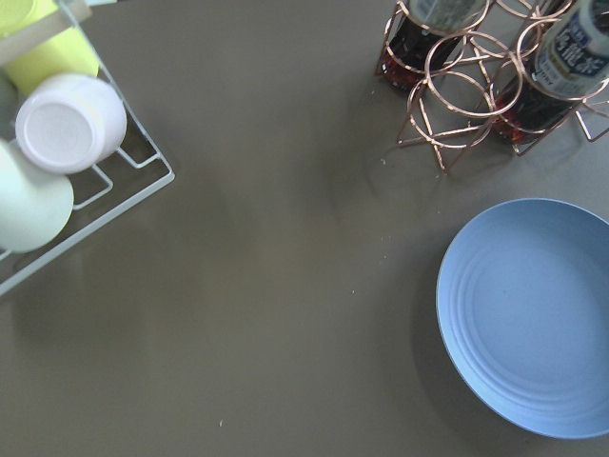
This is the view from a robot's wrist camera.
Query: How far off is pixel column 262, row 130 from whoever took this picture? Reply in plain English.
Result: Pixel column 262, row 130 lies at roughly 49.1 cm from the camera.
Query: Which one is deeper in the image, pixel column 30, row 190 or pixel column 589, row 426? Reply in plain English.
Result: Of pixel column 589, row 426 and pixel column 30, row 190, the more distant from the viewpoint is pixel column 589, row 426.
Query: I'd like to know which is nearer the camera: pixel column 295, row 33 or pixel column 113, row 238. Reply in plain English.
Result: Between pixel column 295, row 33 and pixel column 113, row 238, the one that comes first in depth is pixel column 113, row 238.
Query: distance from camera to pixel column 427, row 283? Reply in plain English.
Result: The estimated depth of pixel column 427, row 283 from the camera is 45.2 cm.
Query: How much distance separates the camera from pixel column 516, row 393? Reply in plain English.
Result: Pixel column 516, row 393 lies at roughly 41.8 cm from the camera.
